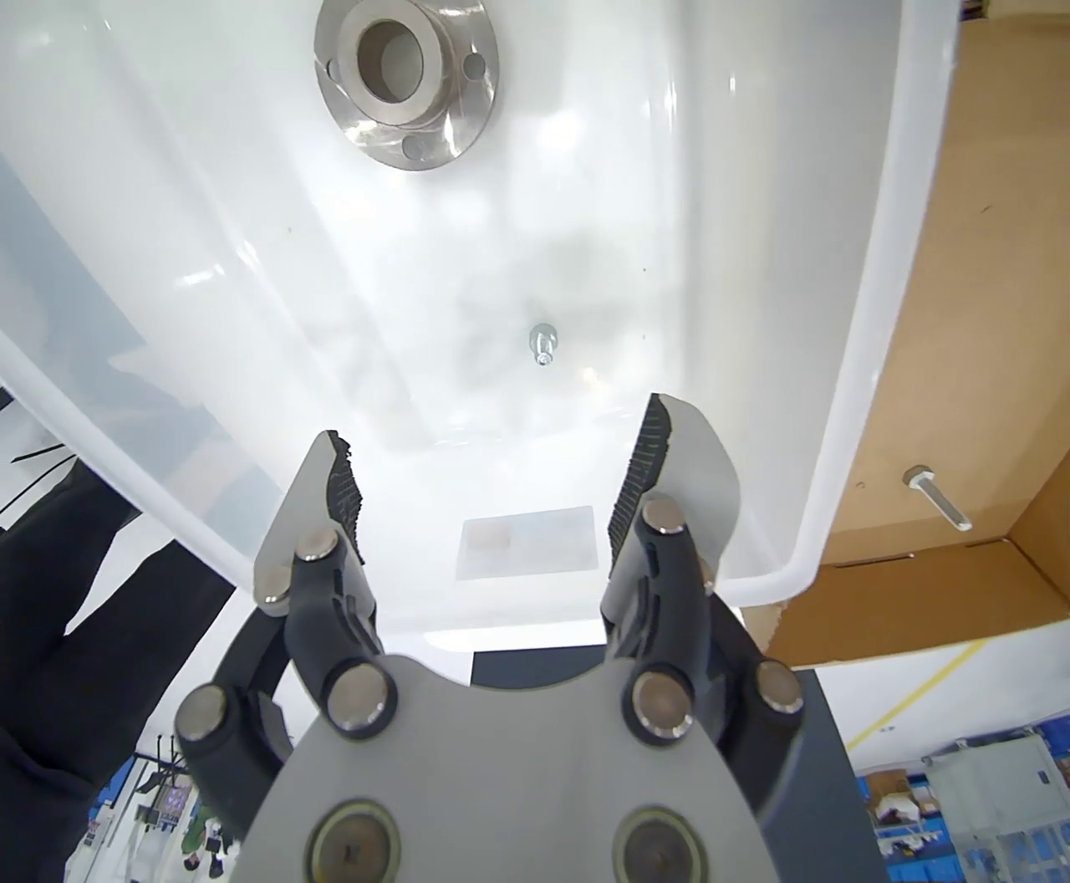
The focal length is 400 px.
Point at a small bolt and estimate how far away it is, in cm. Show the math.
Pixel: (540, 345)
Edges: (543, 323), (543, 364)
Apparent size = 364 - 323 = 41 px
Real size ≈ 1.8 cm
Distance = focal length × real size / apparent size = 400 × 1.8 / 41 = 17.6 cm
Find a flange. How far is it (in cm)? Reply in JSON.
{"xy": [407, 81], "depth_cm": 11.4}
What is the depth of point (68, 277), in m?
0.141
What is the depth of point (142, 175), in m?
0.141
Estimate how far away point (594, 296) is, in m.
0.167
